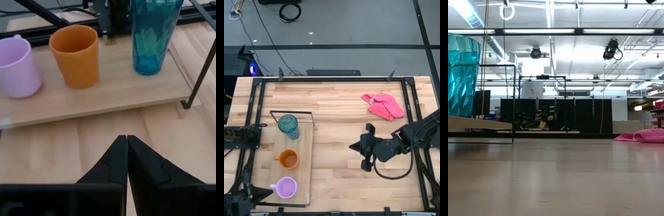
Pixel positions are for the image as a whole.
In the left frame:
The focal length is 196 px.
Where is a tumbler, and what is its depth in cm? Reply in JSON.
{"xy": [151, 33], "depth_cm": 33.4}
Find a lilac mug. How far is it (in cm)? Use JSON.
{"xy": [10, 66], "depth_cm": 32.6}
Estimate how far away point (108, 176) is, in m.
0.06
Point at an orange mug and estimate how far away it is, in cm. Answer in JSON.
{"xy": [75, 55], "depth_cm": 32.8}
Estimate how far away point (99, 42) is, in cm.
57.3
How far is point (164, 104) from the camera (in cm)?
42.8
